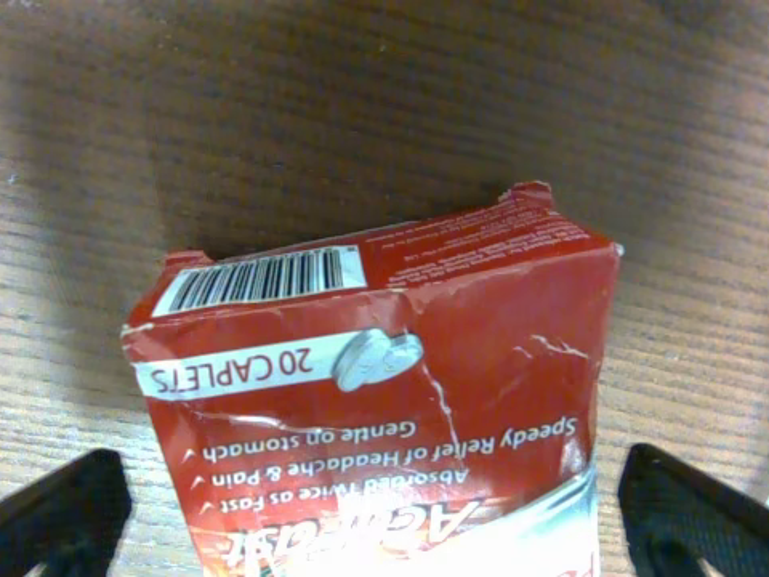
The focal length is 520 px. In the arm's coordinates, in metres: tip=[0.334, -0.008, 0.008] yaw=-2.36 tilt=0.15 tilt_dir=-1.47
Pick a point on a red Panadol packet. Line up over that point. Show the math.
Red Panadol packet: pixel (366, 363)
Going straight down, the gripper lands at: (355, 473)
Error right in the picture ≈ 0.001 m
Error up in the picture ≈ 0.030 m
Picture right, in the arm's axes = (cos(yaw), sin(yaw)) = (cos(-2.36), sin(-2.36)) = (-0.710, -0.704)
Picture up, in the arm's axes = (-sin(yaw), cos(yaw)) = (0.704, -0.710)
Move = error right × picture right + error up × picture up = 0.001 × (-0.710, -0.704) + 0.030 × (0.704, -0.710) = (0.020, -0.022) m
Goal = tip + move = (0.334, -0.008) + (0.020, -0.022) = (0.354, -0.030) m
Distance to move = √(0.020² + (-0.022)²) = 0.030 m
Lined up before the move (within 0.02 m)? 0.030 ≥ 0.02, so no
